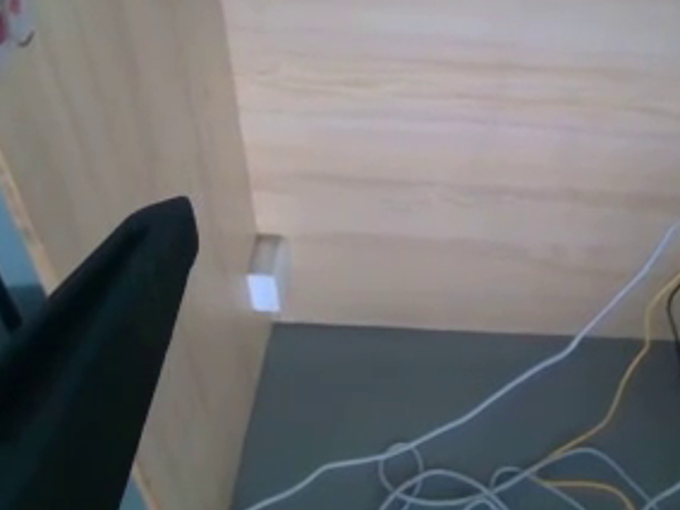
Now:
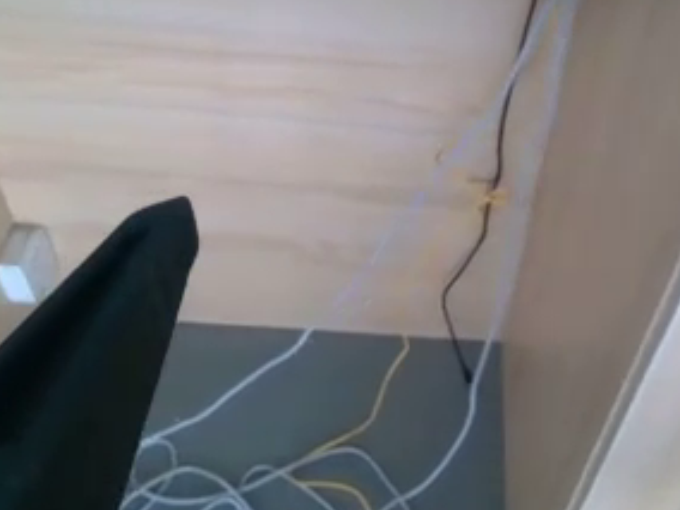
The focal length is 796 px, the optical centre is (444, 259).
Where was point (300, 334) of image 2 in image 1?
[515, 337]
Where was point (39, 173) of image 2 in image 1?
[296, 186]
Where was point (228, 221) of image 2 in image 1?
[469, 229]
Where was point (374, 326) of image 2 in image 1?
[586, 328]
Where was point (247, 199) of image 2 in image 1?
[494, 207]
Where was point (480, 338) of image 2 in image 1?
out of view
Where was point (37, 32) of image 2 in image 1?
[331, 50]
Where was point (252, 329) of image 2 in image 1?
[467, 333]
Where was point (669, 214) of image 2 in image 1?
out of view
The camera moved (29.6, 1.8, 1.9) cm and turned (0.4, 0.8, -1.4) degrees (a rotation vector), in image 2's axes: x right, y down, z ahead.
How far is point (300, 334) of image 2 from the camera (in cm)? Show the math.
In image 1: (515, 337)
Lens distortion: small
Corrected for the turn = (515, 337) rotated by (-0.4, -0.8, 1.4) degrees = (502, 344)
Disparity in x = 502 − 300 = 202 px
Pixels from centre = 502 − 444 = 58 px
Depth = (focal length × move right − pixels from centre × move ahead) ÷ disparity = (796 × 29.6 − 58 × 1.9) ÷ 202 = (23561.6 − 110.2) ÷ 202 = 23451.4 ÷ 202 = 116.1 cm
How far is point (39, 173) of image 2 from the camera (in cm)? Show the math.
In image 1: (296, 186)
Lens distortion: small
Corrected for the turn = (296, 186) rotated by (-0.4, -0.8, 1.4) degrees = (286, 188)
Disparity in x = 286 − 39 = 247 px
Pixels from centre = 286 − 444 = -158 px
Depth = (focal length × move right − pixels from centre × move ahead) ÷ disparity = (796 × 29.6 − (-158) × 1.9) ÷ 247 = (23561.6 − (-300.2)) ÷ 247 = 23861.8 ÷ 247 = 96.6 cm
